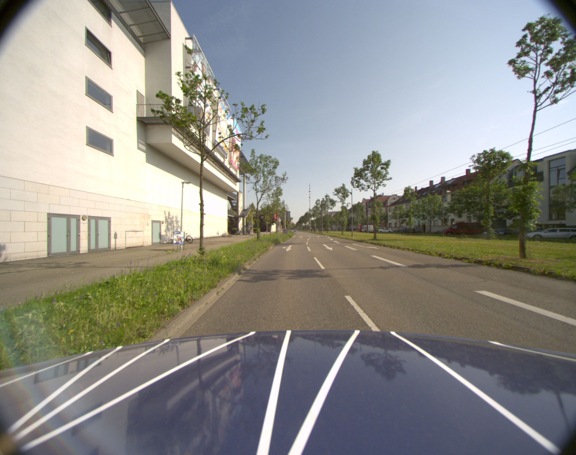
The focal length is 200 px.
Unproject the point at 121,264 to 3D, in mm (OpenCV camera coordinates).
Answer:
(-7489, 1529, 9027)

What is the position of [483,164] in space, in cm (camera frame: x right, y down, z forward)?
(1922, -641, 2000)

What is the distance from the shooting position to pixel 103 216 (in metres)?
12.9

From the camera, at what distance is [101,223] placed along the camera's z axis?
1277cm

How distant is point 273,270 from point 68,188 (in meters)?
12.1

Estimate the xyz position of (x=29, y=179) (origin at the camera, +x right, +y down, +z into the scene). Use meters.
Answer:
(-11.83, -2.29, 9.23)

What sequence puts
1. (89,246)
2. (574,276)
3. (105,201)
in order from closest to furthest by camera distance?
(574,276) < (89,246) < (105,201)

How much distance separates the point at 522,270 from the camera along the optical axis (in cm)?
648

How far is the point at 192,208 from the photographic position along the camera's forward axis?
24.5 metres

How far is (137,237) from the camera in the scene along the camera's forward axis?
618 inches

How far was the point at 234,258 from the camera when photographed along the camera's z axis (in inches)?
354

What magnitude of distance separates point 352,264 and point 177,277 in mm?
6919

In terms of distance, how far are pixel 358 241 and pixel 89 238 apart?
2139 centimetres

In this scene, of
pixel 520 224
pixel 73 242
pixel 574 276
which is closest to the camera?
pixel 574 276

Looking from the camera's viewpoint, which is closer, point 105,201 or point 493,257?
point 493,257

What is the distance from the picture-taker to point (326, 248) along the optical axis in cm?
1639

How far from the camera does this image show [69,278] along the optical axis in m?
6.44

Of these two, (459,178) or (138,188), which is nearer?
(138,188)

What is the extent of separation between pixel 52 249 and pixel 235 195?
1430 inches

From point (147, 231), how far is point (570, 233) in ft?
143

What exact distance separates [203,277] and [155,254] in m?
8.91

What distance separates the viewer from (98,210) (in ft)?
41.1

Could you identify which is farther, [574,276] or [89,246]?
[89,246]
